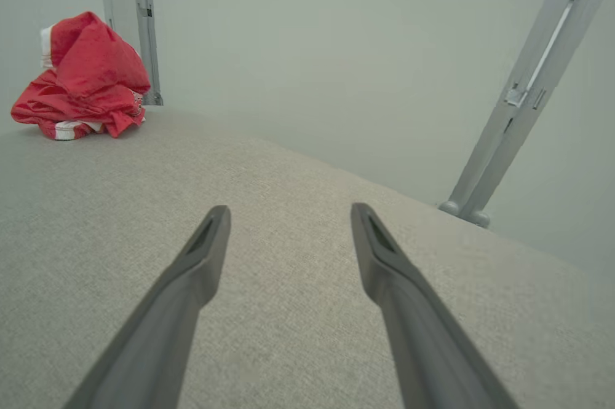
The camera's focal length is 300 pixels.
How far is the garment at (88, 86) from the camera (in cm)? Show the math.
Actual span: about 16.5 cm
Edges: (68, 140), (111, 28)
Span in pixels = sqrt((111 - 68)^2 + (140 - 28)^2) = 120 px
Depth = focal length * actual span / span in pixels = 300 * 16.5 / 120 = 41.2 cm
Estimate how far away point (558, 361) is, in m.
0.21
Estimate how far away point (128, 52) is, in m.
0.45
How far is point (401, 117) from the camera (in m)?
0.67
